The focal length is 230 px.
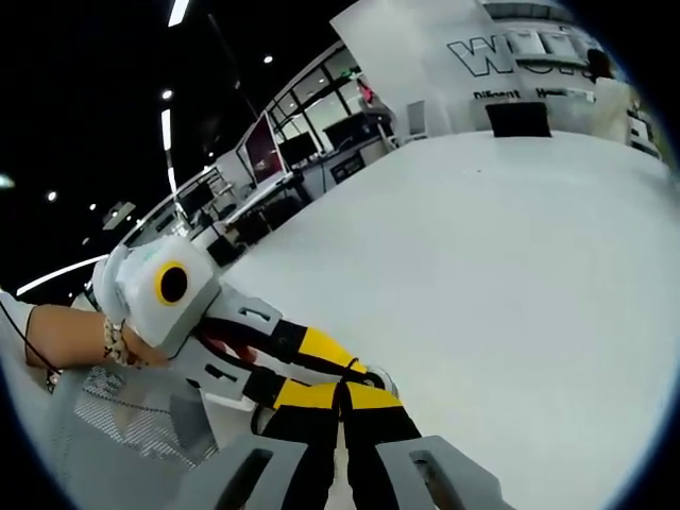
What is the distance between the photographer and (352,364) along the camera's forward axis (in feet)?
0.461

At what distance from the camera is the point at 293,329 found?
15.0cm

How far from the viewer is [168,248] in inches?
4.23

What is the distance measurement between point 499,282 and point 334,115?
397.5 cm

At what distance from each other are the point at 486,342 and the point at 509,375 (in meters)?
0.033

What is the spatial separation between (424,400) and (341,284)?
0.174m

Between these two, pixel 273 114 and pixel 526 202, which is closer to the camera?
pixel 526 202

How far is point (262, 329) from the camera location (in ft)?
0.482

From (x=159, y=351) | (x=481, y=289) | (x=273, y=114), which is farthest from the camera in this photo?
(x=273, y=114)

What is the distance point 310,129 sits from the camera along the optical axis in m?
3.486

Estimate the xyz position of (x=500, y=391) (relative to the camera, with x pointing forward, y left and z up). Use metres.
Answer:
(0.103, -0.102, -0.077)

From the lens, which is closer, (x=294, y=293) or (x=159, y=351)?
(x=159, y=351)

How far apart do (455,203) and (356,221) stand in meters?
0.182

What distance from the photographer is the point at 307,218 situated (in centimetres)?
57.5

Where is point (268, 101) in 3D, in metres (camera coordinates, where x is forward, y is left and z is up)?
(3.173, 1.388, 3.220)

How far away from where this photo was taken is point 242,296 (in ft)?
0.541

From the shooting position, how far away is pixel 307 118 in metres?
3.361

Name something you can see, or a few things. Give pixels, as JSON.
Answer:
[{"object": "thin black rubber ring", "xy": [351, 364]}]
